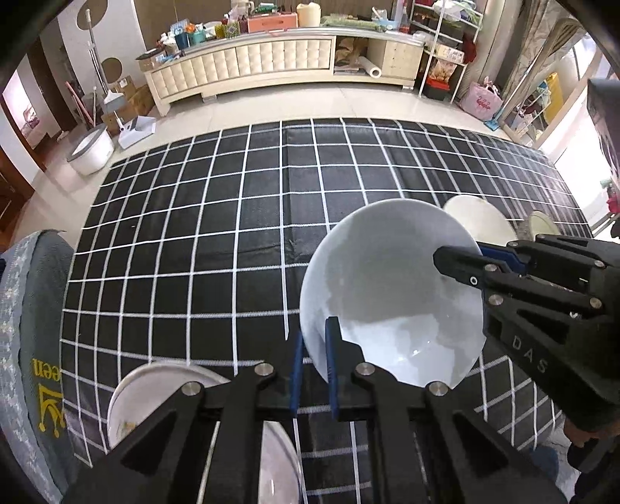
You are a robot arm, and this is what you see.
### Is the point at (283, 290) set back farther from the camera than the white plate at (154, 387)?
yes

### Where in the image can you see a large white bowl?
(387, 287)

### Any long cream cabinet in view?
yes

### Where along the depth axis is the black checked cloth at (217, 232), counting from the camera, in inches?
around 9.6 inches

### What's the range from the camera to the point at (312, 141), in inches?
around 12.1 inches

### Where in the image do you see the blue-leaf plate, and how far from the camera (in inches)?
This image doesn't seem to have a blue-leaf plate in it.

